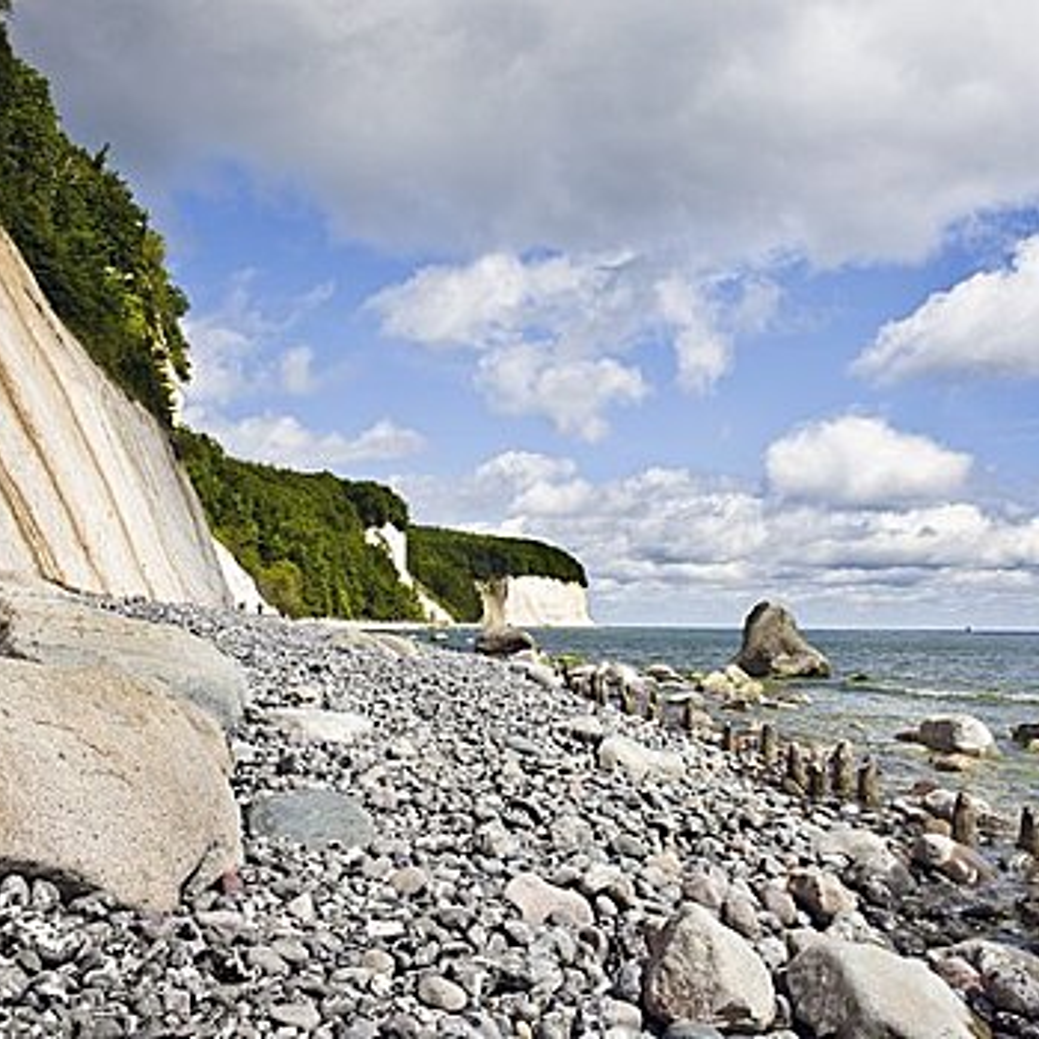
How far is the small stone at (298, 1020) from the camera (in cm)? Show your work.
Edge pixels: (268, 1016), (321, 1016)
Physical span ≈ 24.4 cm
Apparent span = 321 − 268 = 53 px
Focal length ≈ 1080 px
Distance = focal length × physical span ÷ apparent span = 1080 × 24.4 ÷ 53 = 497.2 cm
